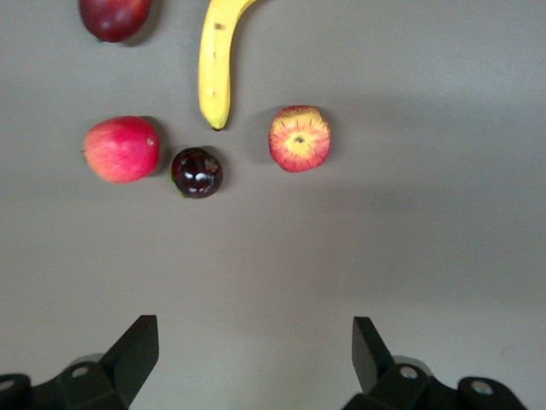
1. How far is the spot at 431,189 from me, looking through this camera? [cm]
It's roughly 42.3 centimeters from the lens.
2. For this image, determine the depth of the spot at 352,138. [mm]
The depth is 404 millimeters.
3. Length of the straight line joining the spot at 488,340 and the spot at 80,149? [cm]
It's about 64.5 centimeters.
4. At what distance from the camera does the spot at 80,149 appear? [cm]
I'd estimate 41.7 centimeters.
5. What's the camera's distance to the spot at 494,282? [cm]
46.8 centimeters, roughly.
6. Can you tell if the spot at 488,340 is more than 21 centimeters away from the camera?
yep
